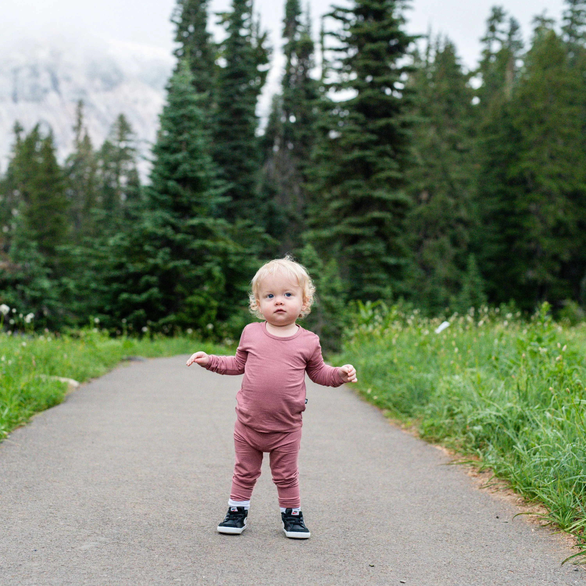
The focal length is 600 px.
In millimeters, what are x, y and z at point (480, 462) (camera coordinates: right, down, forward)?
(1405, 1270, 4504)

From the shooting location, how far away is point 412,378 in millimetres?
6844

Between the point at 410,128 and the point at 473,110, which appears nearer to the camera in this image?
the point at 410,128

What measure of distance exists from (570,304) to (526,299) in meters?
10.1

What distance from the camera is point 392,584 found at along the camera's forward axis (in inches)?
105

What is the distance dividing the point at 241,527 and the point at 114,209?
1761 inches

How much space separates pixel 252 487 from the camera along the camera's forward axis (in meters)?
3.27

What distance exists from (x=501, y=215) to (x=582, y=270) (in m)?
5.77

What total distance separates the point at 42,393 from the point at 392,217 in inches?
681

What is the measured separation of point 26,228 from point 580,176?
97.1 feet

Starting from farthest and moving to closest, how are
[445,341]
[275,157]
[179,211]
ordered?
1. [275,157]
2. [179,211]
3. [445,341]

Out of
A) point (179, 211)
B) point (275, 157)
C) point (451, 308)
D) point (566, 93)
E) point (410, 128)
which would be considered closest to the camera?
point (179, 211)

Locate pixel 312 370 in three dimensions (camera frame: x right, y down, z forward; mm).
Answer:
(113, 445, 3455)

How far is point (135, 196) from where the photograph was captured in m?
41.6

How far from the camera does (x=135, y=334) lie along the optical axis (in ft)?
57.8

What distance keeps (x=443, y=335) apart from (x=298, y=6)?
40.0 metres

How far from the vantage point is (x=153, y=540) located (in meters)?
3.02

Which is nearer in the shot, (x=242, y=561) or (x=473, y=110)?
(x=242, y=561)

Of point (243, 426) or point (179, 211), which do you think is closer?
point (243, 426)

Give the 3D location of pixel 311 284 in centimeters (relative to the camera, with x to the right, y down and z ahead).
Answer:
(11, -5, 356)

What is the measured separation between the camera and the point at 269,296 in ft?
11.0

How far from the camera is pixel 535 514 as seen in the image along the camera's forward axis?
3.46 metres

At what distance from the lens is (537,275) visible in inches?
1310
